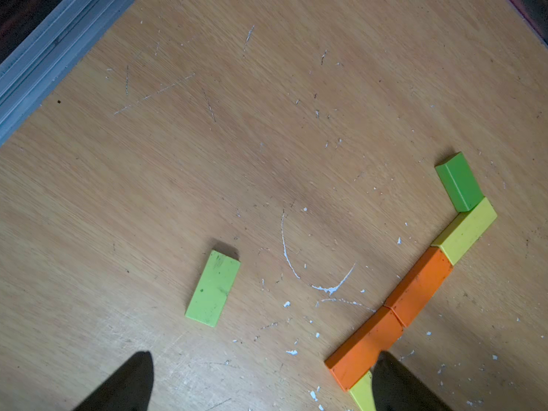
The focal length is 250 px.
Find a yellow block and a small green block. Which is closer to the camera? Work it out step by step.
Yellow block: at (471, 223), depth ≈ 29.7 cm
Small green block: at (220, 271), depth ≈ 23.1 cm
Depths: 23.1 < 29.7
Answer: small green block
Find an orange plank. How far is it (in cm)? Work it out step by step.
Pixel: (353, 358)
Opposite edges: (334, 377), (396, 316)
Apparent size = √((396 − 334)² + (377 − 316)²) = 87 px
Real size ≈ 8.9 cm
Distance from the camera = focal length × real size / apparent size = 250 × 8.9 / 87 = 25.6 cm
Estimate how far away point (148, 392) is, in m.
0.094
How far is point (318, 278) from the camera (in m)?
0.266
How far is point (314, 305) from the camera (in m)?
0.264
